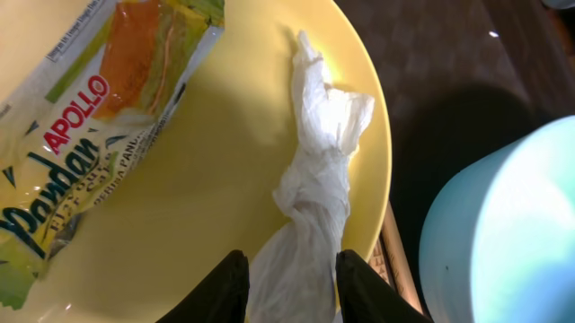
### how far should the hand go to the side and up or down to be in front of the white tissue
right by 0.2 cm; down by 0.1 cm

